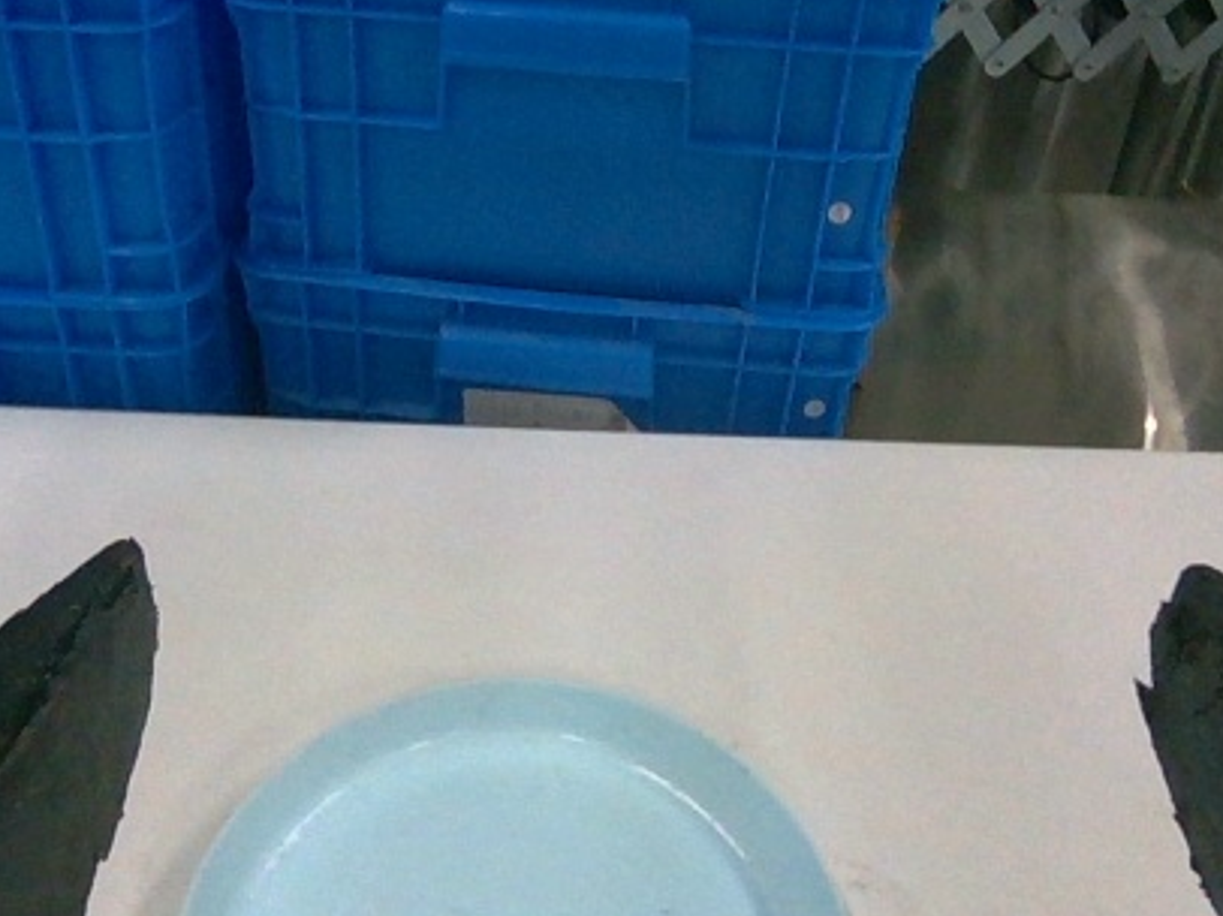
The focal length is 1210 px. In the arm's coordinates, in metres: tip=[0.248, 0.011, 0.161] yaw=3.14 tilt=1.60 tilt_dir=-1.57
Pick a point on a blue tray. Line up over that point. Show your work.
Blue tray: pixel (519, 869)
Going straight down, the gripper lands: below the picture
Error right in the picture ≈ -0.008 m
Error up in the picture ≈ 0.164 m
Picture right, in the arm's axes = (cos(yaw), sin(yaw)) = (cos(3.14), sin(3.14)) = (-1.000, 0.002)
Picture up, in the arm's axes = (-sin(yaw), cos(yaw)) = (-0.002, -1.000)
Move = error right × picture right + error up × picture up = -0.008 × (-1.000, 0.002) + 0.164 × (-0.002, -1.000) = (0.008, -0.164) m
Target = tip + move = (0.248, 0.011) + (0.008, -0.164) = (0.256, -0.153) m
Length of the move = √(0.008² + (-0.164)²) = 0.164 m
Lined up before the move (within 0.02 m)? 0.164 ≥ 0.02, so no
